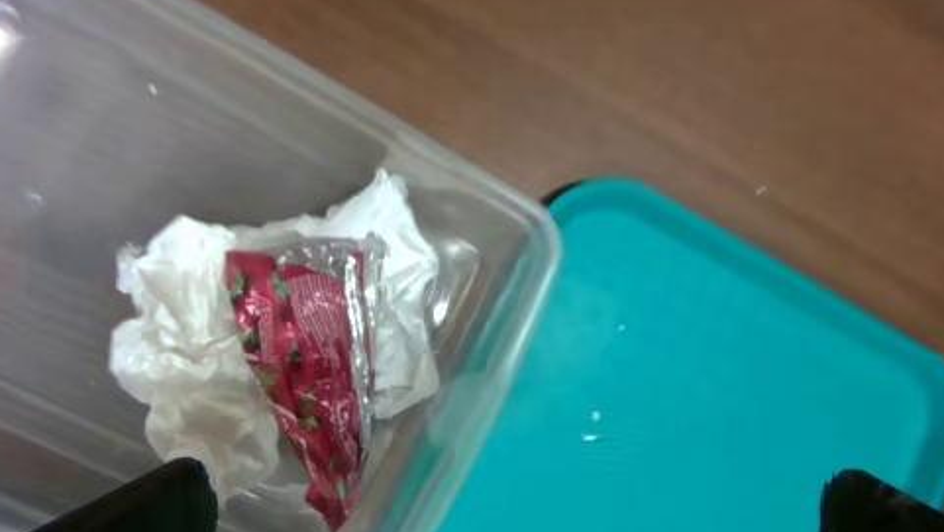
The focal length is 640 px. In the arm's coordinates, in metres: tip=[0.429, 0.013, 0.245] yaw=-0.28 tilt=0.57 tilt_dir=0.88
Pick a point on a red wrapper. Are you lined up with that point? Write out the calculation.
Red wrapper: pixel (307, 287)
Where the gripper would land: (407, 365)
Error right in the picture ~ -0.045 m
Error up in the picture ~ 0.036 m
Picture right, in the arm's axes = (cos(yaw), sin(yaw)) = (cos(-0.28), sin(-0.28)) = (0.961, -0.276)
Picture up, in the arm's axes = (-sin(yaw), cos(yaw)) = (0.276, 0.961)
Move = error right * picture right + error up * picture up = -0.045 * (0.961, -0.276) + 0.036 * (0.276, 0.961) = (-0.033, 0.047) m
New position = tip + move = (0.429, 0.013) + (-0.033, 0.047) = (0.396, 0.060) m
Distance to move = sqrt((-0.033)**2 + 0.047**2) = 0.057 m
Lined up (within 0.02 m)? 0.057 >= 0.02, so no
